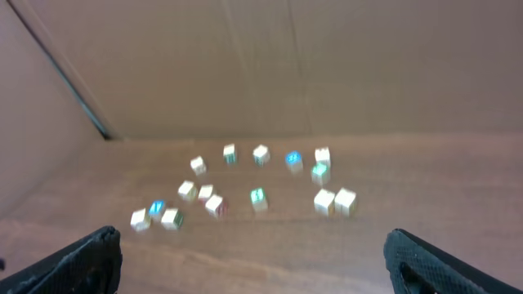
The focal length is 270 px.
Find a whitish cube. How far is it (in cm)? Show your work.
Location: (140, 219)
Opposite edges: (136, 210), (143, 230)
Apparent span = sqrt((143 - 136)**2 + (230 - 210)**2) = 21 px
Physical span ~ 4.6 cm
Distance from the camera = focal length * physical span / apparent span = 270 * 4.6 / 21 = 59.1 cm
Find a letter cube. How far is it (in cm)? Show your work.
Location: (258, 199)
Opposite edges: (255, 189), (262, 210)
Apparent span = sqrt((262 - 255)**2 + (210 - 189)**2) = 22 px
Physical span ~ 4.5 cm
Distance from the camera = focal length * physical span / apparent span = 270 * 4.5 / 22 = 55.2 cm
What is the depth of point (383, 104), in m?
0.59
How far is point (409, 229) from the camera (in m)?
0.44
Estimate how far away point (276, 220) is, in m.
0.52
